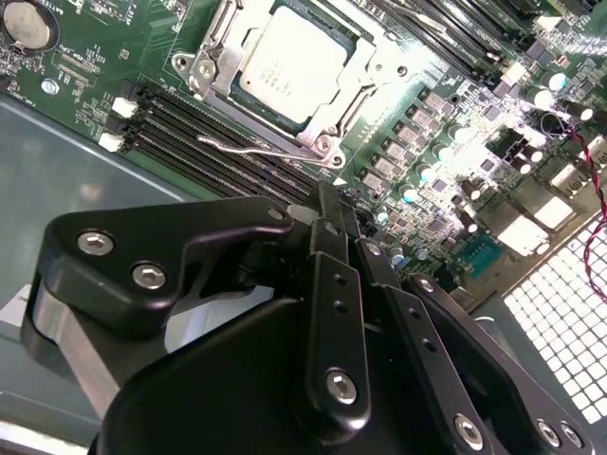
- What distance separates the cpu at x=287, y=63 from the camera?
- 7.0 inches
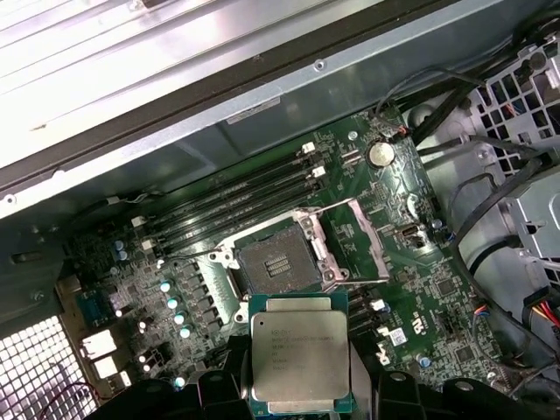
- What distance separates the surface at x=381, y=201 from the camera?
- 11.3 inches
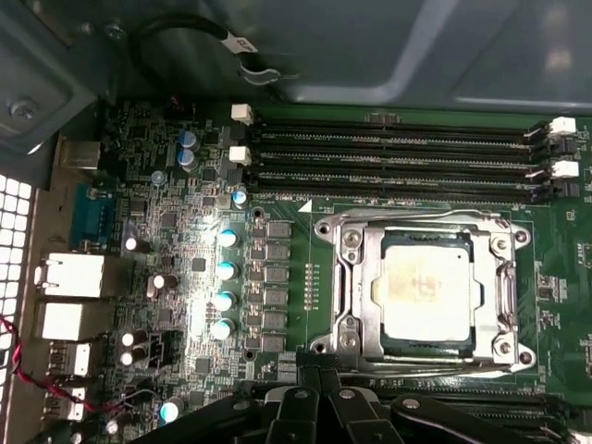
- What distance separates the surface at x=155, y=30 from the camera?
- 5.0 inches
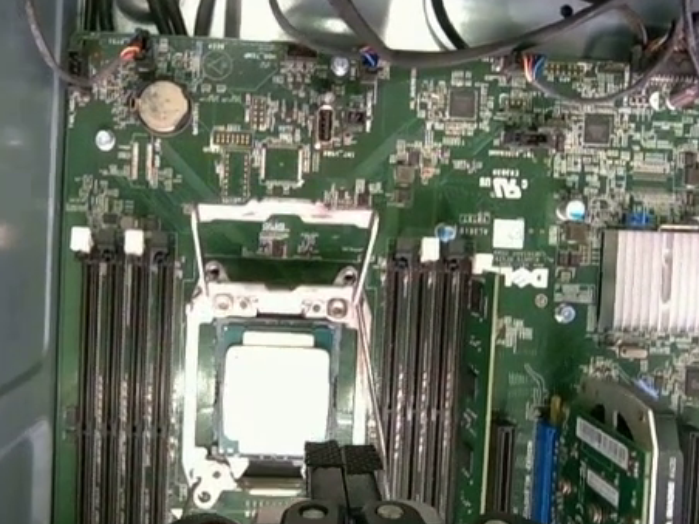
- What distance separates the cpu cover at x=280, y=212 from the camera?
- 9.9 inches
